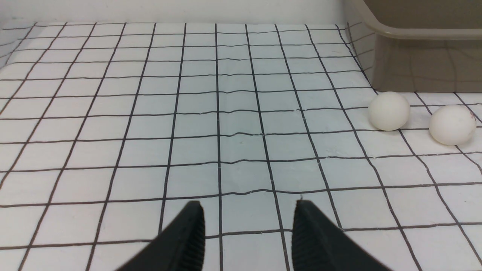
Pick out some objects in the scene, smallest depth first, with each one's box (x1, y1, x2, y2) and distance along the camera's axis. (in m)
1. white ball: [429, 105, 476, 145], 0.331 m
2. white ball: [368, 92, 410, 131], 0.347 m
3. brown plastic bin: [344, 0, 482, 92], 0.356 m

